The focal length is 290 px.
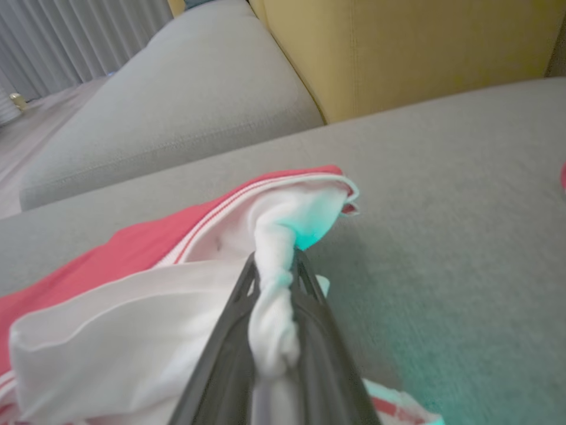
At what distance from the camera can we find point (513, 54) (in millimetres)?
383

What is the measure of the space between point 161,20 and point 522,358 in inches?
148.40

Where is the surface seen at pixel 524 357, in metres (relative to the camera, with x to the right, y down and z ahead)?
(0.093, 0.055, 0.107)

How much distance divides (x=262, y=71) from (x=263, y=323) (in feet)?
1.920

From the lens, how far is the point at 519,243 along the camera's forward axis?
0.476ft

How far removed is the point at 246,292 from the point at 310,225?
3.4 cm

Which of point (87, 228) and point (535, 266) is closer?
point (535, 266)

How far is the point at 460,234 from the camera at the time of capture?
6.13 inches

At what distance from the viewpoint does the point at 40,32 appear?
287.2 centimetres

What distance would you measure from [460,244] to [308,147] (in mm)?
158

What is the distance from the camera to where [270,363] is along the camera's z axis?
2.54 inches

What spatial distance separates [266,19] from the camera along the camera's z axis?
4.029 feet

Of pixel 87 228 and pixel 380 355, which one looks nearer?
pixel 380 355

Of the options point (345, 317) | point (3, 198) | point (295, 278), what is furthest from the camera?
point (3, 198)

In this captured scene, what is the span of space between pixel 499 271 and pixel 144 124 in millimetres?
522

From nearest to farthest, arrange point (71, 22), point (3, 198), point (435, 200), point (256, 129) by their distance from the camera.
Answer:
point (435, 200) → point (256, 129) → point (3, 198) → point (71, 22)

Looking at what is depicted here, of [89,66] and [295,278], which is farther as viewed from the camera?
[89,66]

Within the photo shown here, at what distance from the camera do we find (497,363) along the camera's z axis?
0.351 ft

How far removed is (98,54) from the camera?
3076 millimetres

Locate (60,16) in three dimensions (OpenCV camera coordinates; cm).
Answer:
(-219.0, -193.0, 283.7)

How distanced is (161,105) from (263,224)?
50.9 cm

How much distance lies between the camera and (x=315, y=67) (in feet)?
1.675

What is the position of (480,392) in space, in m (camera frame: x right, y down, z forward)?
(0.072, 0.066, 0.101)
